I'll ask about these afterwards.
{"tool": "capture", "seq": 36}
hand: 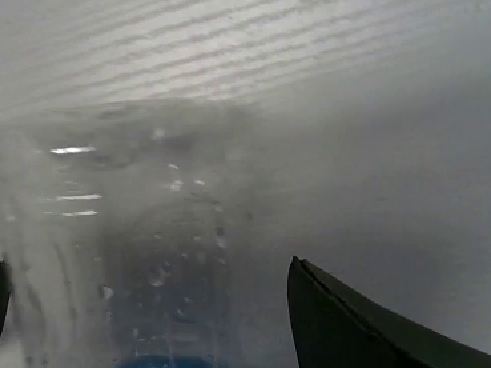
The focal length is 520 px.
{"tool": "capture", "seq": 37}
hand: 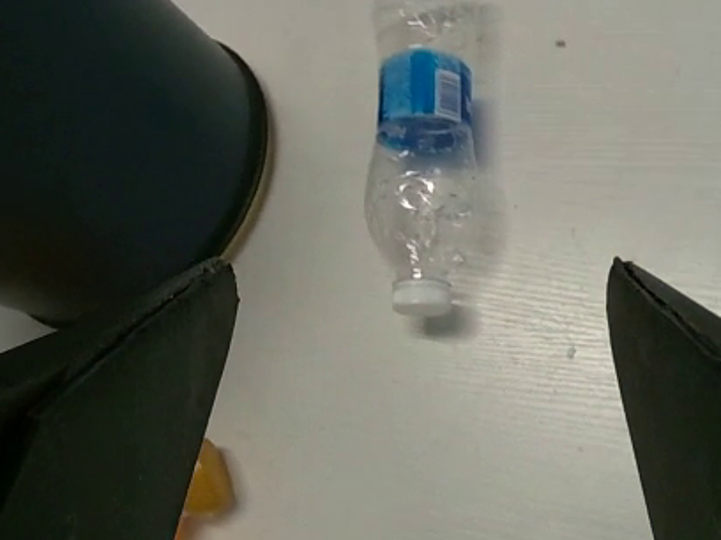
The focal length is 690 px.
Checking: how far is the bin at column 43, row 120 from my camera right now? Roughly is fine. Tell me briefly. Approximately 13 inches.
